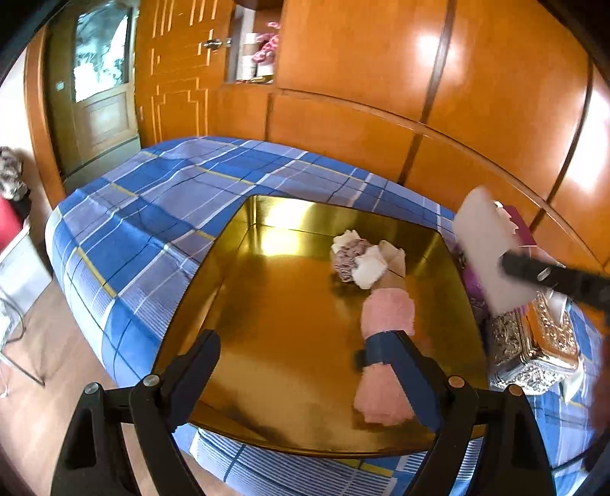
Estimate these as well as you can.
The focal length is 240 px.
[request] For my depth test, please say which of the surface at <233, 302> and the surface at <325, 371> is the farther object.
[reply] The surface at <233, 302>
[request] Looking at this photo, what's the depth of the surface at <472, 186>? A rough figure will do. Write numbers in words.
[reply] Forty-two centimetres
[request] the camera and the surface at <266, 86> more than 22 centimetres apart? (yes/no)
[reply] Yes
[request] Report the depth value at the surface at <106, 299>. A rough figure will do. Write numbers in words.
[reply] Twenty-one centimetres
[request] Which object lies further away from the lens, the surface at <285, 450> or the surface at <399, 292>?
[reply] The surface at <399, 292>
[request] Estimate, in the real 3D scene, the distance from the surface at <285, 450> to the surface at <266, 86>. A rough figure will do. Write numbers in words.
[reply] Seventy-two centimetres
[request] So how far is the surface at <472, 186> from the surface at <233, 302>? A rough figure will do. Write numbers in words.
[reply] Fifty-five centimetres
